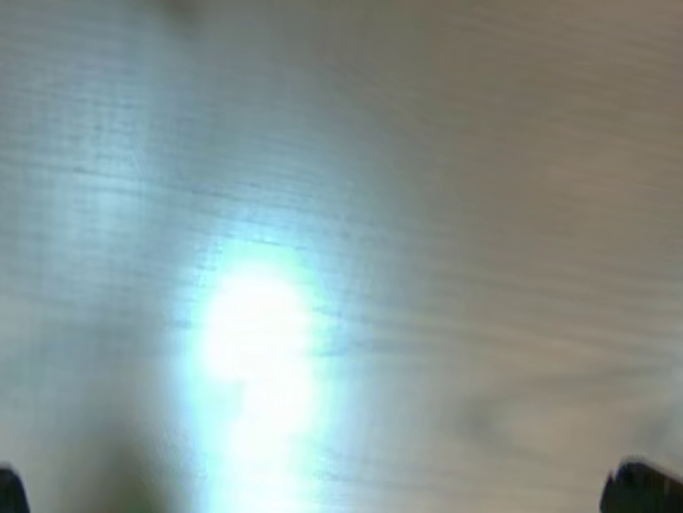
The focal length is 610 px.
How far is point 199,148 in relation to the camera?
7.64 inches

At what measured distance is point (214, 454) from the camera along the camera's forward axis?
0.855 feet

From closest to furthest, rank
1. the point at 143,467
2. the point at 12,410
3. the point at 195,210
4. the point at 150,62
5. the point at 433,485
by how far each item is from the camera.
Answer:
the point at 150,62 → the point at 195,210 → the point at 12,410 → the point at 143,467 → the point at 433,485

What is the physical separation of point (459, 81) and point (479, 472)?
7.53 inches

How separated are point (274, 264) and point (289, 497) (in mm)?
127

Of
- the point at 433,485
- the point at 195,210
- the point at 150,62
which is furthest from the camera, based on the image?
the point at 433,485

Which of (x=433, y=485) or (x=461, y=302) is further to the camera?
(x=433, y=485)

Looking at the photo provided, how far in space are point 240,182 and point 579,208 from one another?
12.5cm

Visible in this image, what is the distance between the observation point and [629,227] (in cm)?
23.9

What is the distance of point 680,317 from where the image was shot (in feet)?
0.877

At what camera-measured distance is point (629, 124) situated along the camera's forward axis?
0.217 m

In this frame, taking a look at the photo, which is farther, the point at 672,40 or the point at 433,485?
the point at 433,485

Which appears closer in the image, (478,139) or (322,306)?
(478,139)

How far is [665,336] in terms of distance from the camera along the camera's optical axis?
0.271 metres

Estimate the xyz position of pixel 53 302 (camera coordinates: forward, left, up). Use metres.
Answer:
(0.211, 0.103, -0.016)

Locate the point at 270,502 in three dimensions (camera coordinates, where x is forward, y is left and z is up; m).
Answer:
(0.282, 0.034, -0.116)

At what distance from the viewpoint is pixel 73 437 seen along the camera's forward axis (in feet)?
0.796

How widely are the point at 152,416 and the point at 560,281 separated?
174mm

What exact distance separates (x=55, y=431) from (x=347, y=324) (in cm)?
12.7

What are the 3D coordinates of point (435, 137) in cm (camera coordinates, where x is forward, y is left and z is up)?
(20.7, -3.1, 4.0)

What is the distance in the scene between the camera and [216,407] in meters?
0.248

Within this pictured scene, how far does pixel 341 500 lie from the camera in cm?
28.9

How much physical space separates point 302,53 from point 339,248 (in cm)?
6.9
